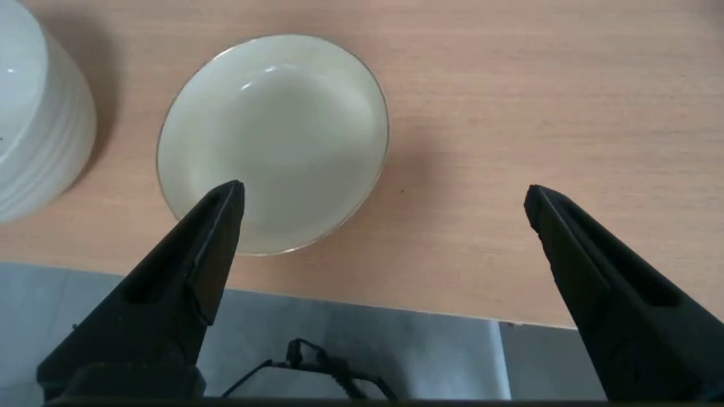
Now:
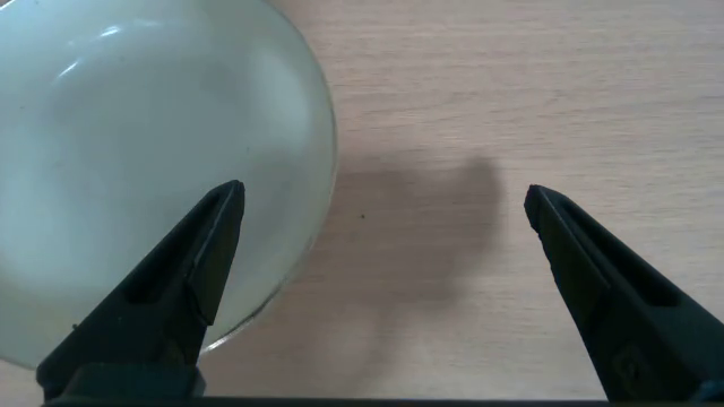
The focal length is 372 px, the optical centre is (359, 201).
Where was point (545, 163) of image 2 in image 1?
[531, 167]
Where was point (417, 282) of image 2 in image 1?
[435, 237]
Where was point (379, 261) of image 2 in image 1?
[410, 222]
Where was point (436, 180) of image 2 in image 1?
[453, 173]
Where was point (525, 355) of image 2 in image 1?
[504, 292]
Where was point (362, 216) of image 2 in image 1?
[402, 192]
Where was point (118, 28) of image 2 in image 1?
[265, 70]
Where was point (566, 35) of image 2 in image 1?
[554, 84]
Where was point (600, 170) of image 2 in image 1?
[570, 174]
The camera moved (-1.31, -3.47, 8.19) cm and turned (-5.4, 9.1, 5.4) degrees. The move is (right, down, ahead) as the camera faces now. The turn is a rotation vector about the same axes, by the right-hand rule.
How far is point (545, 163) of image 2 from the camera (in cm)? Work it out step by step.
Match in image 1: (531, 167)
Lens distortion: small
With the camera's turn undone = (531, 167) rotated by (5.4, -9.1, -5.4) degrees = (460, 121)
Disparity in x = 460 - 545 = -85 px
Pixels from centre = 460 - 359 = 101 px
Depth = (focal length * move right - pixels from centre * move ahead) / disparity = (372 * (-1.31) - 101 * 8.19) / (-85) = (-487.32 - 827.19) / (-85) = -1314.51 / (-85) = 15.5 cm
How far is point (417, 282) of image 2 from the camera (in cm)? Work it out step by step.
Match in image 1: (435, 237)
Lens distortion: small
With the camera's turn undone = (435, 237) rotated by (5.4, -9.1, -5.4) degrees = (376, 197)
Disparity in y = 197 - 282 = -85 px
Pixels from centre = 197 - 201 = -4 px
Depth = (focal length * move down - pixels from centre * move ahead) / disparity = (372 * (-3.47) - (-4) * 8.19) / (-85) = (-1290.84 - (-32.76)) / (-85) = -1258.08 / (-85) = 14.8 cm
